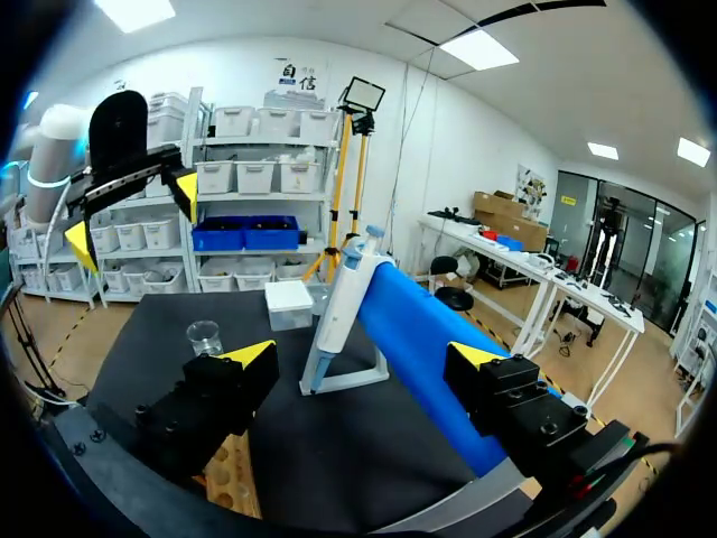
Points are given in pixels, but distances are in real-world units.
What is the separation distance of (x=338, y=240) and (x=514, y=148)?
10.982ft

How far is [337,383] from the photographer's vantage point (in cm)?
37.5

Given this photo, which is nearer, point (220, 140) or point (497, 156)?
point (220, 140)

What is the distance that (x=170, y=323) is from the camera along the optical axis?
435 millimetres

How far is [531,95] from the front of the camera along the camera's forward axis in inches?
71.69

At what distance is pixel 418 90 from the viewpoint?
218.9 cm

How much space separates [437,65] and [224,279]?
3.12m

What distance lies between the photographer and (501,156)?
299.8cm

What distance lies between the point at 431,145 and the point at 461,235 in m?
1.30

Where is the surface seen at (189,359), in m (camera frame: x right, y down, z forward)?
(-0.354, 0.199, 0.355)

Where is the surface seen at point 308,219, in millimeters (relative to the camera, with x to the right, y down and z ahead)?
(-547, -425, 2292)

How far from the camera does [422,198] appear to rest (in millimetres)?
2721

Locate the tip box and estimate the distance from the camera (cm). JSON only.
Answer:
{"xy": [289, 300], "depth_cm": 52.4}

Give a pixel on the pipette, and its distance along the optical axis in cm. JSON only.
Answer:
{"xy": [345, 297], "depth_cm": 23.0}

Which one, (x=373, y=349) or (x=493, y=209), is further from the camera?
(x=493, y=209)

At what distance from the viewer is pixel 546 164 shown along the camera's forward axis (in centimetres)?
358.6

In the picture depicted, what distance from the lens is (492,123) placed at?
2.73 m

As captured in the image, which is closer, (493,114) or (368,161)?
(368,161)

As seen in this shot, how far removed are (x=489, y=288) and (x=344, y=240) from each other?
2.02 m
